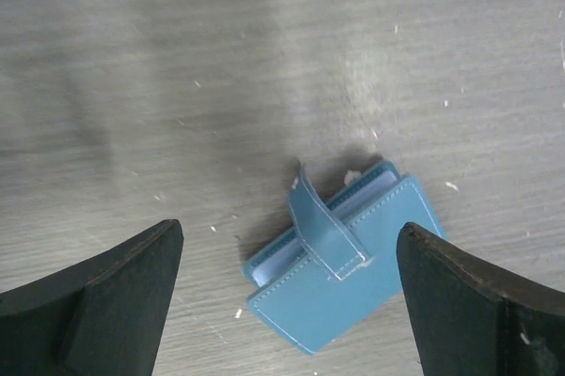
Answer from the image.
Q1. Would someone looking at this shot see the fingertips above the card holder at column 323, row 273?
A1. Yes.

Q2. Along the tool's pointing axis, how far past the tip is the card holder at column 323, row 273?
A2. Estimated 1.5 cm.

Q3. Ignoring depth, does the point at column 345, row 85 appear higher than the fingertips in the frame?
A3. Yes.

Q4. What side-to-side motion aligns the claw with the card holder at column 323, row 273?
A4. About 1.8 cm to the right.

